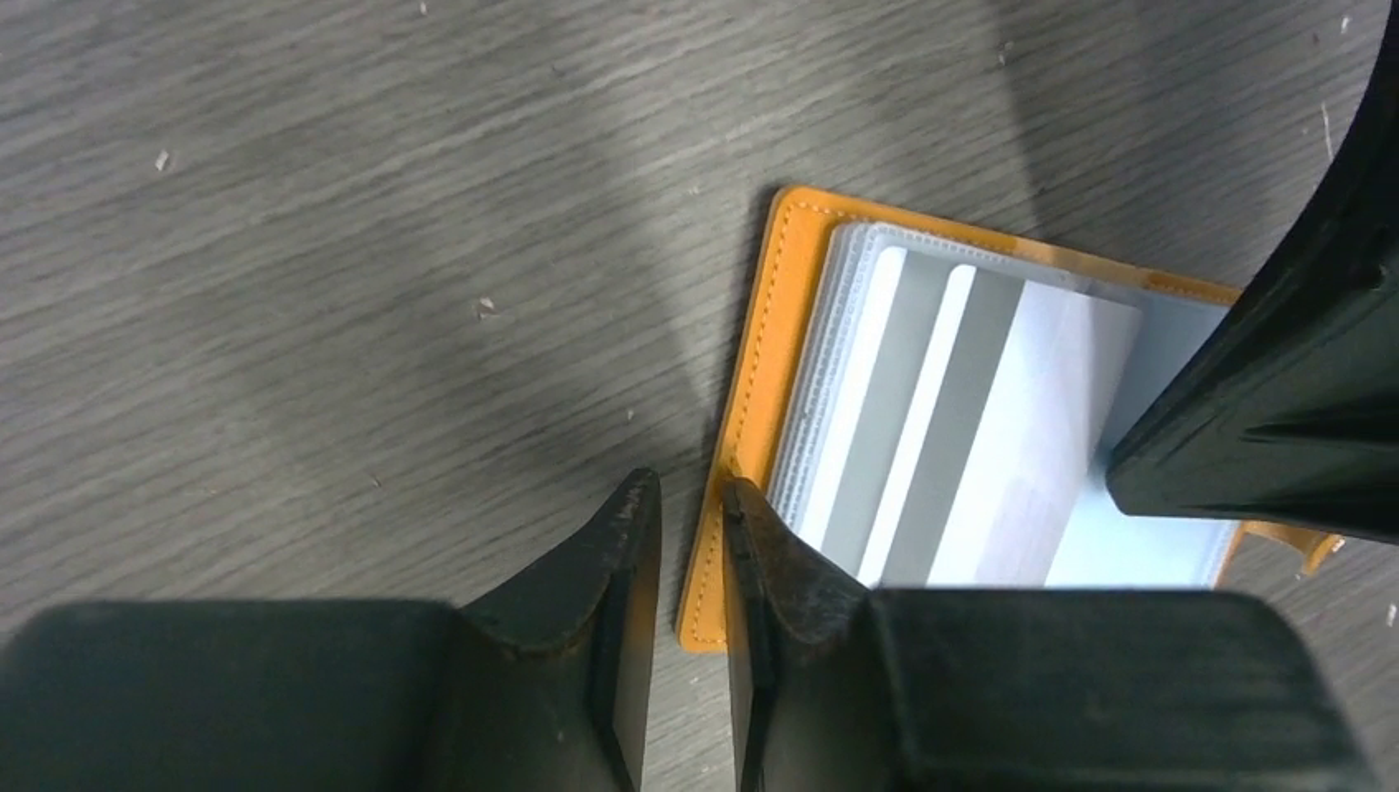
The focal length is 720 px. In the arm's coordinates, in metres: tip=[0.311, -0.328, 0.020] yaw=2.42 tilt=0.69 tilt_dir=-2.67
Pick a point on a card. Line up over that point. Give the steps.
Card: pixel (942, 411)
Going straight down, the gripper lands at: (682, 479)
Gap right in the picture ≈ 0.053 m
Gap up in the picture ≈ 0.014 m
Picture right, in the arm's axes = (cos(yaw), sin(yaw)) = (cos(2.42), sin(2.42)) = (-0.751, 0.661)
Picture up, in the arm's axes = (-sin(yaw), cos(yaw)) = (-0.661, -0.751)
Move = gap right * picture right + gap up * picture up = 0.053 * (-0.751, 0.661) + 0.014 * (-0.661, -0.751) = (-0.049, 0.025) m
Goal = tip + move = (0.311, -0.328) + (-0.049, 0.025) = (0.262, -0.303) m
Length of the move = sqrt((-0.049)^2 + 0.025^2) = 0.055 m
Lined up before the move (within 0.02 m)? 0.055 >= 0.02, so no
